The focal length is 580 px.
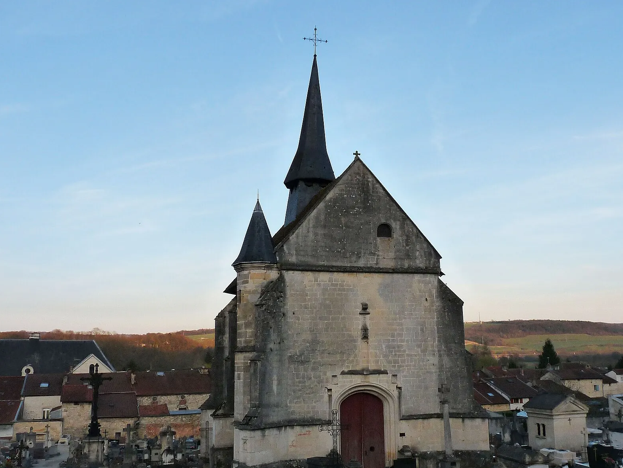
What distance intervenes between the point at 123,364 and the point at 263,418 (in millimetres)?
70362

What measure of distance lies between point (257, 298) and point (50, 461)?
13113 millimetres

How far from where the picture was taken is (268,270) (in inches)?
616

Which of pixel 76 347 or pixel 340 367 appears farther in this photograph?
pixel 76 347

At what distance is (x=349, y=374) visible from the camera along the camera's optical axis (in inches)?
614

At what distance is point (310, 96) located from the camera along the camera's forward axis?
74.1 feet

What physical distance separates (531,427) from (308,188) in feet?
37.4

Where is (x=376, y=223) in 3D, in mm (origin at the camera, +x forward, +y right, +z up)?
(16652, 1878, 286)

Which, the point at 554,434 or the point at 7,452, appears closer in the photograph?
the point at 554,434

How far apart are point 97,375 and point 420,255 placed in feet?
37.1

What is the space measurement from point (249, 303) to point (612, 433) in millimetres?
12214

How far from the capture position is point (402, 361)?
1617 centimetres

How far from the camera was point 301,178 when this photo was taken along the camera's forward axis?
21.2 meters

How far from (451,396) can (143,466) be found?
8481 mm

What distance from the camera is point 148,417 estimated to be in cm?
3547

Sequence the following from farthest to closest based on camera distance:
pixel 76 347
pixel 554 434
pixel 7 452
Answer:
pixel 76 347, pixel 7 452, pixel 554 434

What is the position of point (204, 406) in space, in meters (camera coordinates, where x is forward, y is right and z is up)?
(19.14, -3.56, -5.72)

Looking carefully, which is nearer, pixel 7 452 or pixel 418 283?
pixel 418 283

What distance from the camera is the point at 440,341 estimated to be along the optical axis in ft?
54.5

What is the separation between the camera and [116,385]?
41645 mm

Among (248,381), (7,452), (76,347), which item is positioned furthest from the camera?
(76,347)

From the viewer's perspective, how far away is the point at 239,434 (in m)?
14.6

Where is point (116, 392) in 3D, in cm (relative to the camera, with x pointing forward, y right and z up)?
(3823, -1289, -1049)
